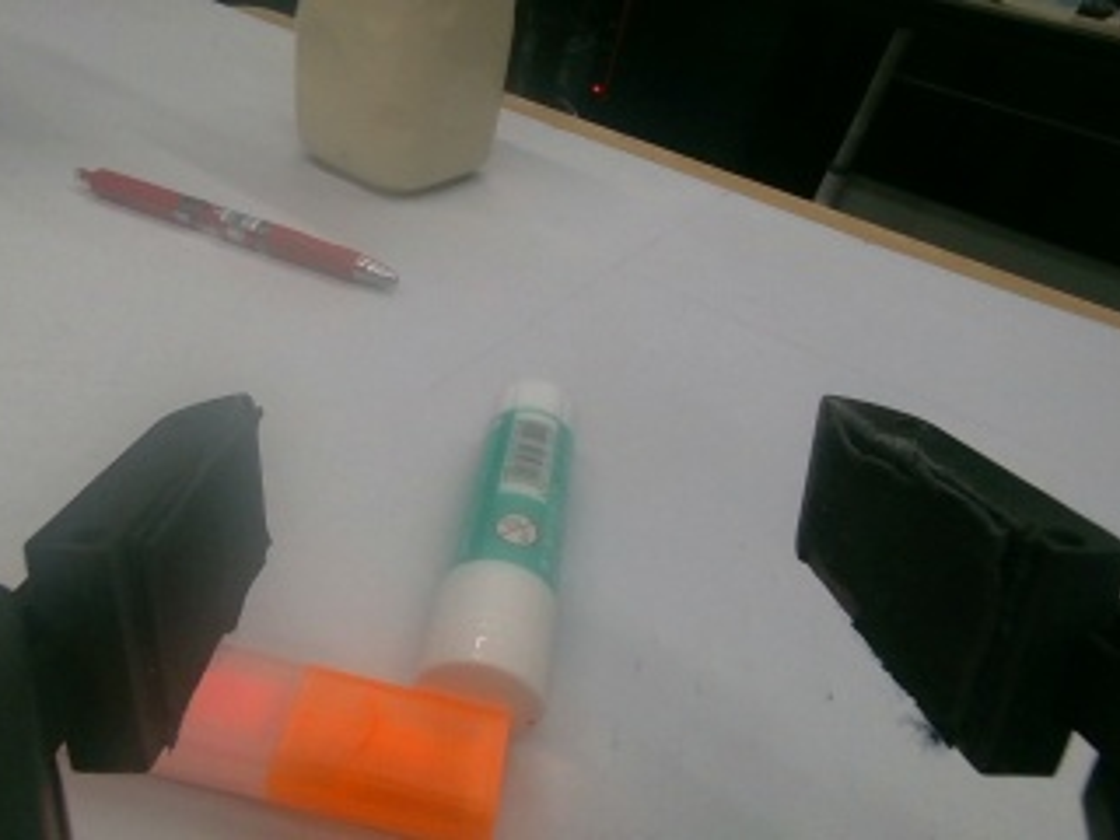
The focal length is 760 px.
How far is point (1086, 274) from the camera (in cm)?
137.4
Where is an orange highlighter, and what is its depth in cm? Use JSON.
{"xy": [362, 750], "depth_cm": 13.1}
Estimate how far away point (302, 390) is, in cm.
23.4
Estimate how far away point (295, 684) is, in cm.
14.0
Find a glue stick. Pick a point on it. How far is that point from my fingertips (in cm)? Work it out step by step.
Where the fingertips would meet: pixel (531, 464), depth ≈ 11.2 cm
Glue stick: pixel (484, 656), depth ≈ 14.0 cm
Forward = object depth - fingertip depth = 14.0 - 11.2 = 2.8 cm
Right of the fingertips ≈ -0.6 cm
Down from the fingertips ≈ 3.7 cm
Straight-line distance = √(forward² + right² + down²) = √(2.8² + (-0.6)² + 3.7²) = 4.7 cm
